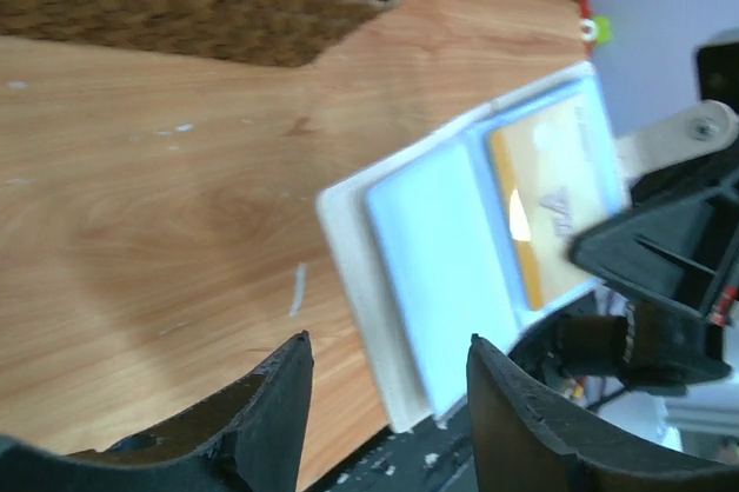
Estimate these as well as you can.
Suppose the tan-gold credit card at (540, 147) moved straight down the image without any sideways drift. Would it end up in the right half of the frame?
Yes.
Was the camera aimed too far right to have the tan-gold credit card at (540, 147) centred?
No.
